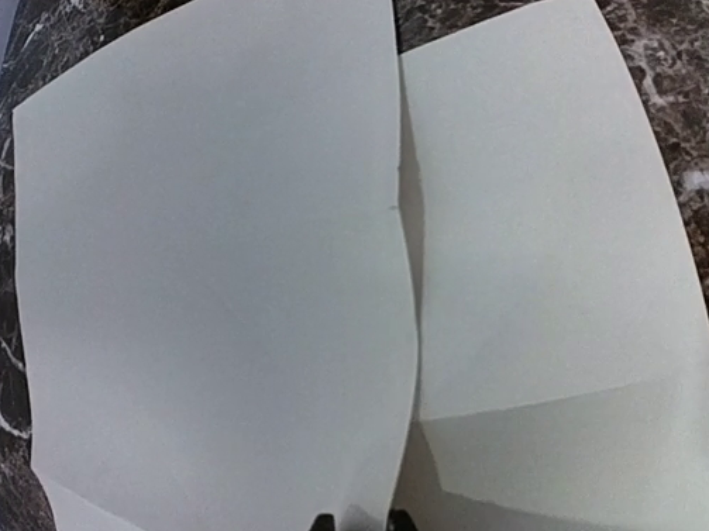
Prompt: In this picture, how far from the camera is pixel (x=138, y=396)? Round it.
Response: Estimated at 14 centimetres.

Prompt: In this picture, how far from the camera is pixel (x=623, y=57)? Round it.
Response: Estimated at 8 centimetres.

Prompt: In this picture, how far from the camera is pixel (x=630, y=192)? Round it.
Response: Estimated at 8 centimetres.

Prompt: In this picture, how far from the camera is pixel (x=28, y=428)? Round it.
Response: Estimated at 19 centimetres.

